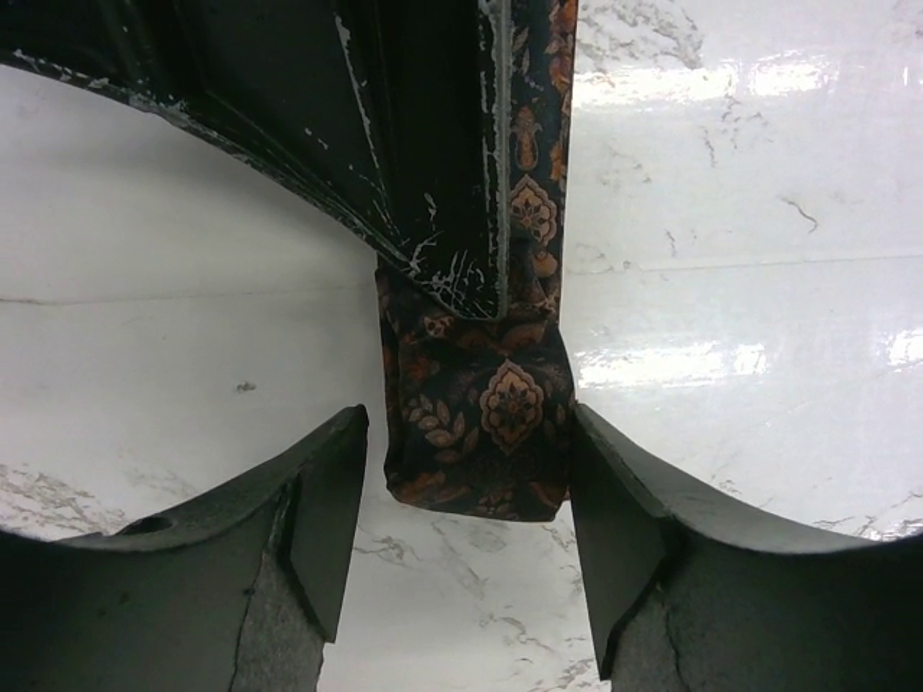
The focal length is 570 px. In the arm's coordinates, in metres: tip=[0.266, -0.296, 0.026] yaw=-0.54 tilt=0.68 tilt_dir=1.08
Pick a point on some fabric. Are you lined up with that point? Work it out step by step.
Fabric: pixel (479, 392)
Where the gripper would land if lowered straight down: (463, 419)
Error right in the image: about 0.004 m
Error up in the image: about 0.012 m
Image right, in the arm's axes = (cos(yaw), sin(yaw)) = (cos(-0.54), sin(-0.54)) = (0.858, -0.514)
Image up, in the arm's axes = (-sin(yaw), cos(yaw)) = (0.514, 0.858)
Move = error right * image right + error up * image up = 0.004 * (0.858, -0.514) + 0.012 * (0.514, 0.858) = (0.010, 0.008) m
Target = tip + move = (0.266, -0.296) + (0.010, 0.008) = (0.276, -0.288) m
Length of the move = sqrt(0.010^2 + 0.008^2) = 0.013 m
Lined up (within 0.02 m)? 0.013 < 0.02, so yes
